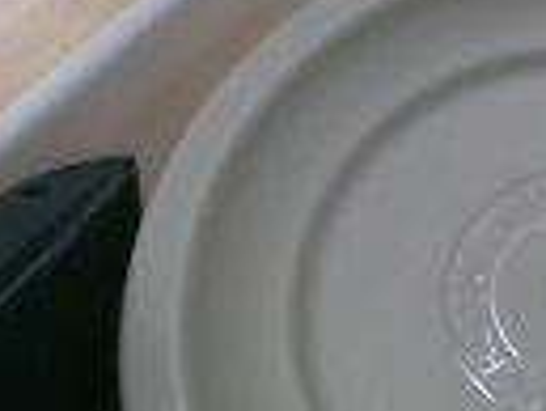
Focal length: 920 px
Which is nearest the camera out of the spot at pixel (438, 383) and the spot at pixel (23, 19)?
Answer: The spot at pixel (438, 383).
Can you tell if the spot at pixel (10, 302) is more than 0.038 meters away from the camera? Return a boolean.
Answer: True
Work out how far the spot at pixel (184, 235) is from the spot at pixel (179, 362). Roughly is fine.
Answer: 0.01 meters.
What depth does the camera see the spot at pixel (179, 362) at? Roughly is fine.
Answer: 0.07 meters.
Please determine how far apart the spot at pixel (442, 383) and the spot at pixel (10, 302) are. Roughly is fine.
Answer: 0.03 meters.
